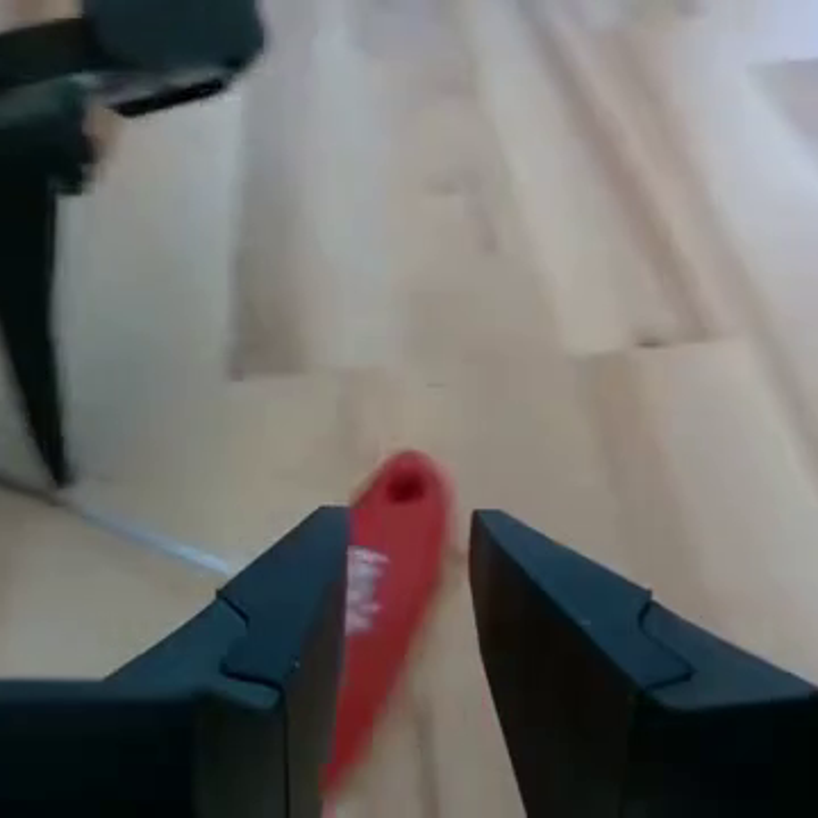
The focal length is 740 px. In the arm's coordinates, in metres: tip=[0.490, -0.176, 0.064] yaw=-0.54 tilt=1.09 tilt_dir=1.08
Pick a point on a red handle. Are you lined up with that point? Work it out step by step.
Red handle: pixel (382, 566)
Spot straight below the gripper: (418, 667)
Gap right in the image ≈ -0.006 m
Gap up in the image ≈ 0.015 m
Image right, in the arm's axes = (cos(yaw), sin(yaw)) = (cos(-0.54), sin(-0.54)) = (0.858, -0.514)
Image up, in the arm's axes = (-sin(yaw), cos(yaw)) = (0.514, 0.858)
Move = gap right × image right + gap up × image up = -0.006 × (0.858, -0.514) + 0.015 × (0.514, 0.858) = (0.003, 0.016) m
Goal = tip + move = (0.490, -0.176) + (0.003, 0.016) = (0.493, -0.160) m
Length of the move = √(0.003² + 0.016²) = 0.016 m
Lined up (within 0.02 m)? 0.016 < 0.02, so yes
